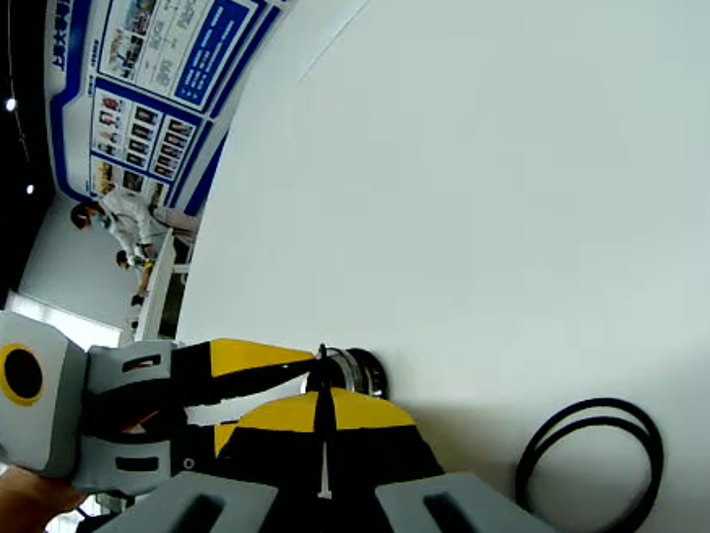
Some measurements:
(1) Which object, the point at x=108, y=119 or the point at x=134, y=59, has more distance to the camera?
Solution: the point at x=108, y=119
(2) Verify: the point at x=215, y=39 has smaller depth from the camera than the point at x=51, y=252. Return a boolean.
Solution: true
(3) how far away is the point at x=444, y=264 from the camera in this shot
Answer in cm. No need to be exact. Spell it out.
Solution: thirteen centimetres
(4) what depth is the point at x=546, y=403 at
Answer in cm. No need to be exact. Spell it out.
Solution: eight centimetres
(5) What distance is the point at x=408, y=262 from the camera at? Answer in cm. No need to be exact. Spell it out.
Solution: fifteen centimetres
